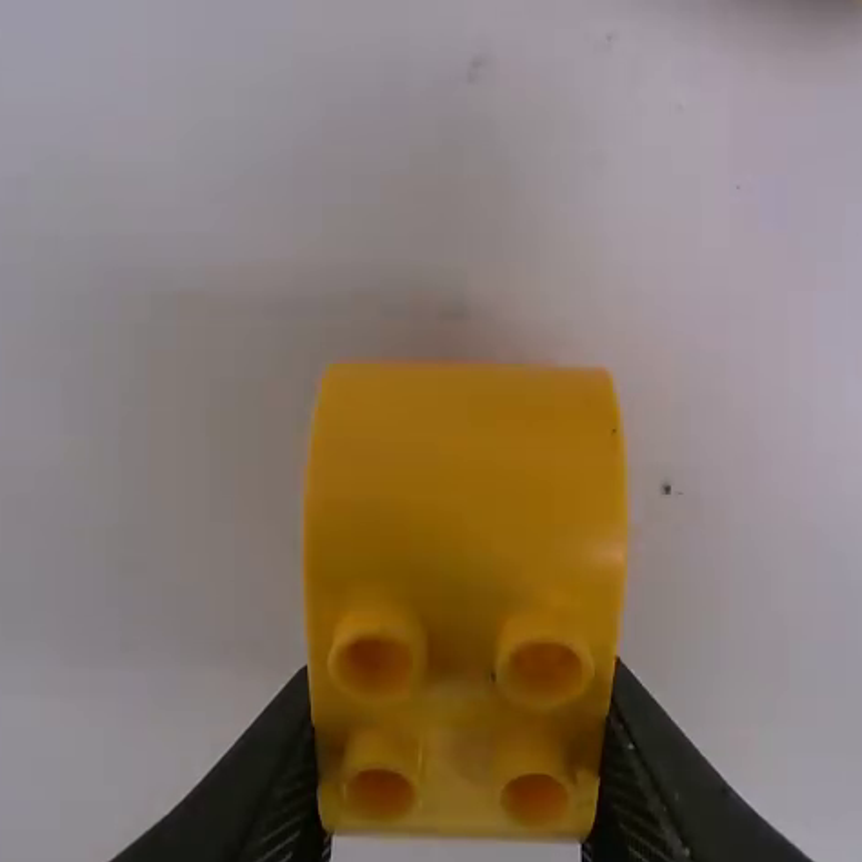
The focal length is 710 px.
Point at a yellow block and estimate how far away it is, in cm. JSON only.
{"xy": [468, 517], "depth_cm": 6.3}
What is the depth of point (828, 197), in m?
0.087
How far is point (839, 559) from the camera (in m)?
0.106
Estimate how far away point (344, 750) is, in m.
0.072
